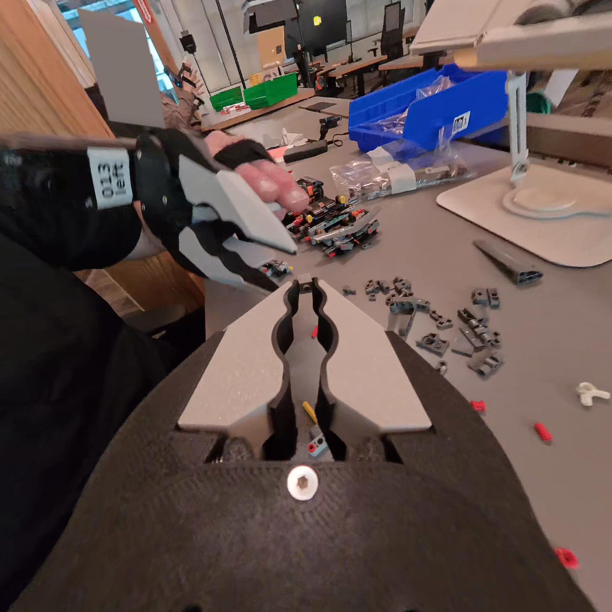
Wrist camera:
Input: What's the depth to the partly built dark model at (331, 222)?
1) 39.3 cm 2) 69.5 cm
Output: 1)
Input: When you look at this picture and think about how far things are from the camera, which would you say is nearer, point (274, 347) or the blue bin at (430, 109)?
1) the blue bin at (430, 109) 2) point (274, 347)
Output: 2)
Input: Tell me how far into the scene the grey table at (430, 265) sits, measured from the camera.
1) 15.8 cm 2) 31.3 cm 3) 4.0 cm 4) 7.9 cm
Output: 2)
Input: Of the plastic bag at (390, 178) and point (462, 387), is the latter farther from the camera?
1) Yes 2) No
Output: 2)
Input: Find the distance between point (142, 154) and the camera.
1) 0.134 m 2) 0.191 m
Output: 2)
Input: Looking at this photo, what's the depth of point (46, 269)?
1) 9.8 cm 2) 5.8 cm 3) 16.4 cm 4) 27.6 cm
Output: 4)
